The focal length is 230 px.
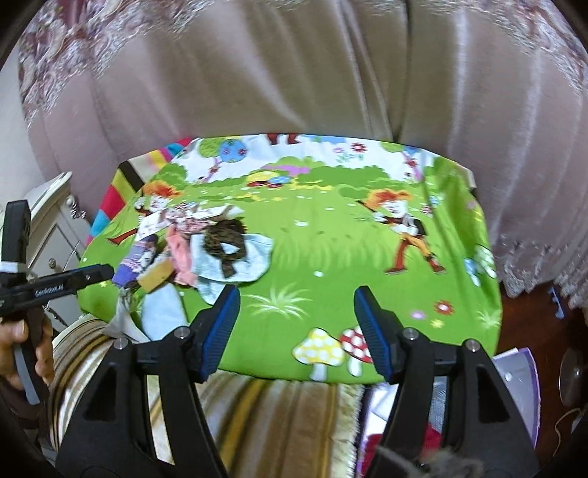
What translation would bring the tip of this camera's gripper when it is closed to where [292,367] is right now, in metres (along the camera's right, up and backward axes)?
(-0.006, -0.138, -0.118)

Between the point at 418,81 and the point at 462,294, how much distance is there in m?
0.51

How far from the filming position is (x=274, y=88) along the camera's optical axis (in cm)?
53.0

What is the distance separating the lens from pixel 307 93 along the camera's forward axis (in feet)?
1.76

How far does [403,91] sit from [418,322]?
550mm

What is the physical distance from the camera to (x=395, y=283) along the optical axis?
33.0cm

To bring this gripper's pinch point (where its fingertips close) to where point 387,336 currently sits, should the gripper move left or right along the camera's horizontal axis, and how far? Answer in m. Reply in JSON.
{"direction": "right", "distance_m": 0.034}

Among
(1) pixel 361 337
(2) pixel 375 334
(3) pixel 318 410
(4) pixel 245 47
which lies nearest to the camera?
(2) pixel 375 334

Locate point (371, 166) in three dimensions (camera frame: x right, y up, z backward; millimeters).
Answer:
(212, 178, -605)

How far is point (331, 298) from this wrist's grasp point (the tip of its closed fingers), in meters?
0.21

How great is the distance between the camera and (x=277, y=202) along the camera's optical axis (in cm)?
50.9

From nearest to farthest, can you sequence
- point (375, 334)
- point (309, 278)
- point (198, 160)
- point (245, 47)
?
point (375, 334) < point (309, 278) < point (245, 47) < point (198, 160)

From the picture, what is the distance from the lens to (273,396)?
19.0 centimetres

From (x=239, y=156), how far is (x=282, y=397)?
2.192 feet

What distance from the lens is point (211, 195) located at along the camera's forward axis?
0.55m

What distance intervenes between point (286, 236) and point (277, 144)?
0.37 metres

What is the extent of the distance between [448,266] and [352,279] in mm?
188

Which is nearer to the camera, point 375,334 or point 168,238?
point 375,334

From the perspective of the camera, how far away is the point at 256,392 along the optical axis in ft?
0.63

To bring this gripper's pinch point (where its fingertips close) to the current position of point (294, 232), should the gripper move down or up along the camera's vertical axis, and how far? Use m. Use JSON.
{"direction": "up", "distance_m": 0.029}

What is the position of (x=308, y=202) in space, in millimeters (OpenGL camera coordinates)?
(27, 60, -503)

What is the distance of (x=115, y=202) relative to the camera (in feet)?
1.42

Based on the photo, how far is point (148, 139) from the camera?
0.60m

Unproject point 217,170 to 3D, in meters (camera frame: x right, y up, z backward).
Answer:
(-0.249, 0.182, -0.660)

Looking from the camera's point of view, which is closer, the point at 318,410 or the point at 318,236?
the point at 318,410

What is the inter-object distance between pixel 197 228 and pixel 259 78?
1.449 feet

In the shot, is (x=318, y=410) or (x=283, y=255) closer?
(x=318, y=410)
